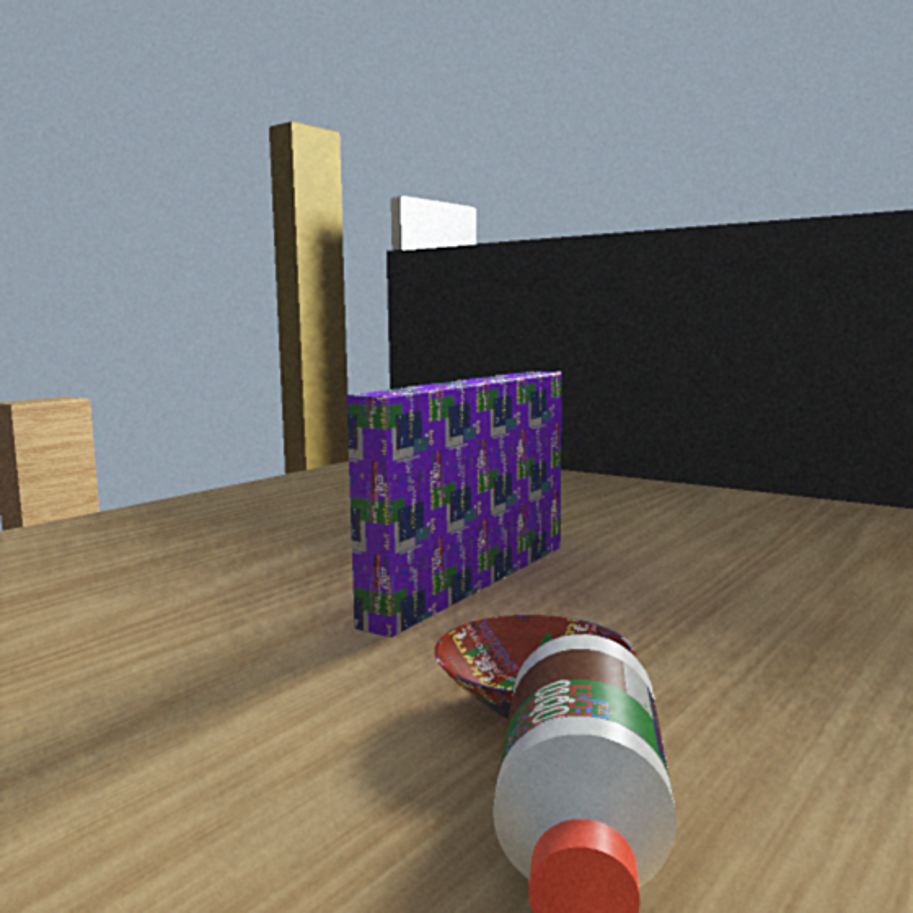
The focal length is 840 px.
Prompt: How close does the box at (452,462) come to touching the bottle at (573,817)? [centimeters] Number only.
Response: 15

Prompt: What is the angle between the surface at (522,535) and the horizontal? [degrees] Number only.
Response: 90

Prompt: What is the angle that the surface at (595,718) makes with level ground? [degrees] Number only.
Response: 8

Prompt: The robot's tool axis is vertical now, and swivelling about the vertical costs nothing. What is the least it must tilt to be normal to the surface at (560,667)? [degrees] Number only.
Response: 18

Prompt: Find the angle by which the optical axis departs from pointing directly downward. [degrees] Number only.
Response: 81

